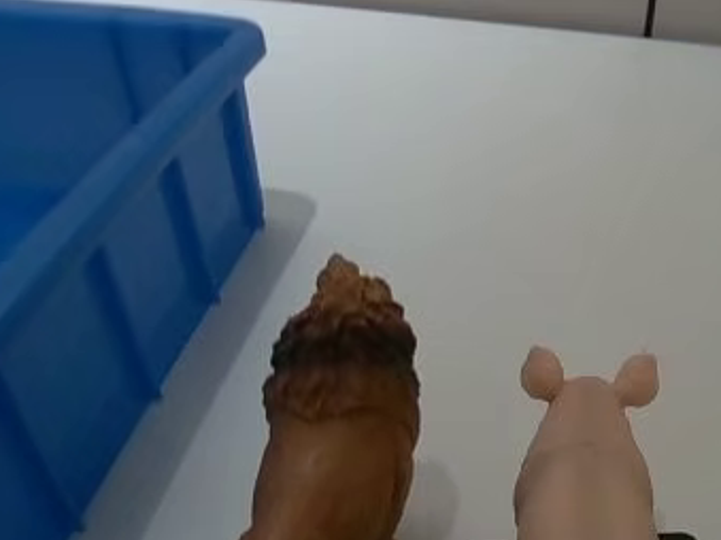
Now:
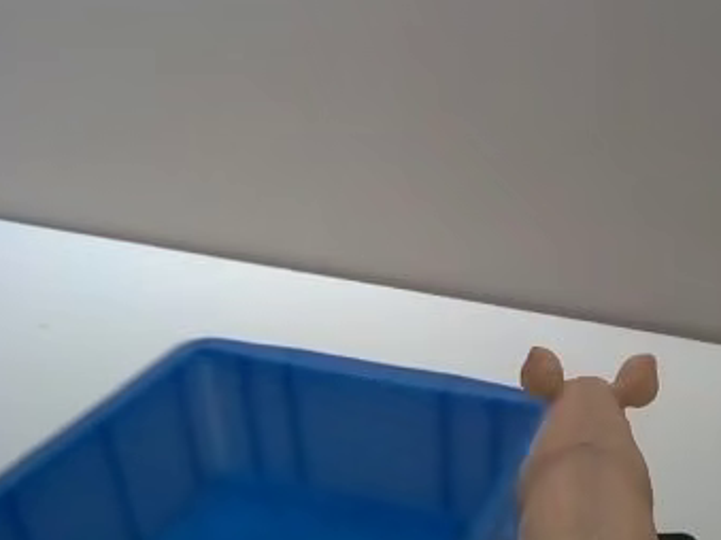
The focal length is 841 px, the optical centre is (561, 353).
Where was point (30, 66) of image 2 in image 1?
out of view
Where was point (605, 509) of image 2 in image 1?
moved
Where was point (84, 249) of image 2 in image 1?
out of view
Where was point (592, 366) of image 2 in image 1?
[354, 51]
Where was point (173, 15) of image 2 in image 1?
out of view
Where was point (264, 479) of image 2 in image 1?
out of view
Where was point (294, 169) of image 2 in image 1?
out of view
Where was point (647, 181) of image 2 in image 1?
out of view
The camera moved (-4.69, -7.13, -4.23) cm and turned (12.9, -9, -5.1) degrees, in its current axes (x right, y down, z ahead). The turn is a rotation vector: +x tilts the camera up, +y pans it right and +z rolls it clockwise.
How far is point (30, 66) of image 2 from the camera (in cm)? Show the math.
In image 1: out of view, so can't triangulate
Depth ~ 60.8 cm
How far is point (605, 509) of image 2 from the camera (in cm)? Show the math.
In image 1: it moved, so can't triangulate
Depth ~ 15.3 cm
